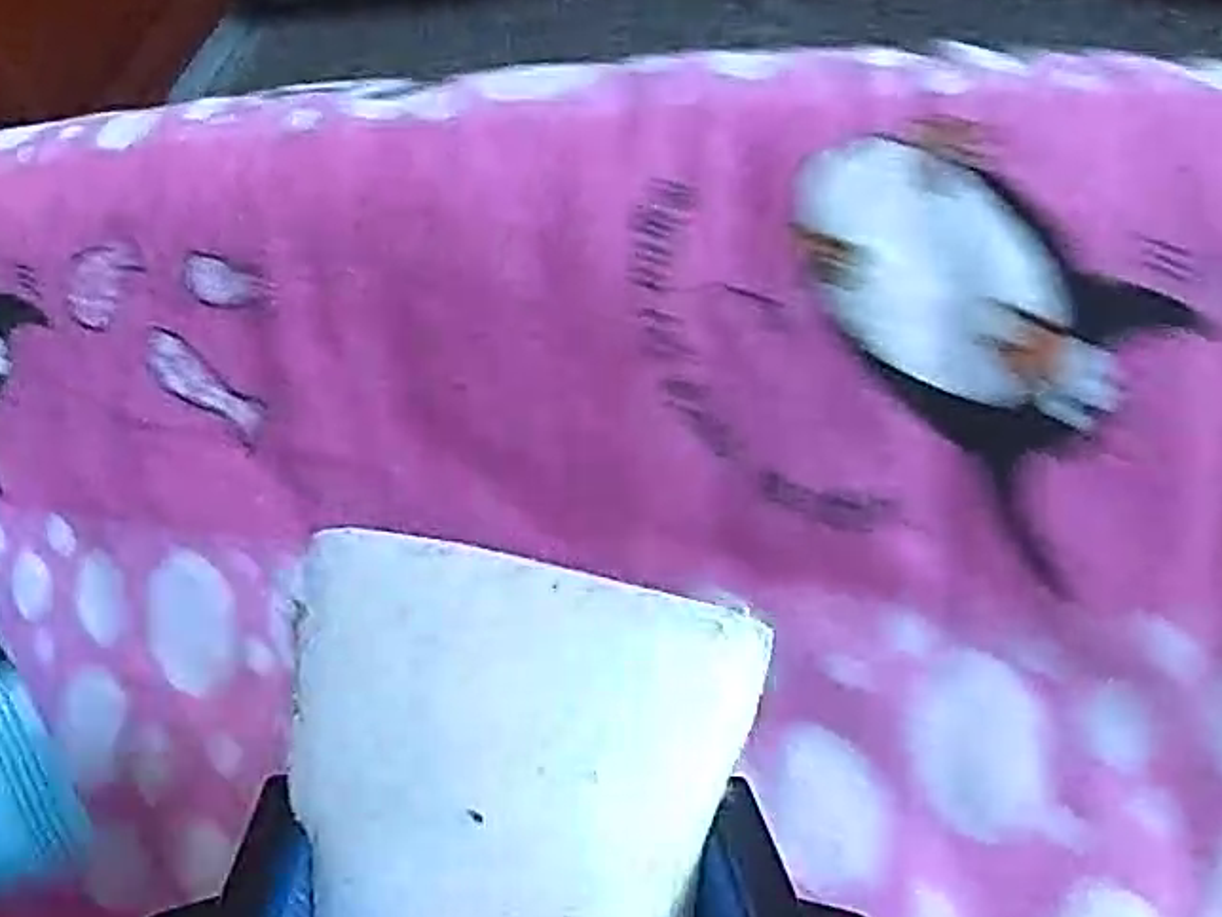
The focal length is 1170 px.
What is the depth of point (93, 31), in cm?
103.9
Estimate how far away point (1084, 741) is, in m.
0.14
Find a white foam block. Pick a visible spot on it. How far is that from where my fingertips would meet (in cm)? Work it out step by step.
Where the fingertips would meet: at (494, 843), depth ≈ 12.9 cm
White foam block: at (520, 745), depth ≈ 10.1 cm
Forward = object depth - fingertip depth = 10.1 - 12.9 = -2.8 cm
Right of the fingertips ≈ 0.2 cm
Down from the fingertips ≈ -1.7 cm
Distance = √(forward² + right² + down²) = √((-2.8)² + 0.2² + (-1.7)²) = 3.3 cm
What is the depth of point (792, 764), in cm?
15.9
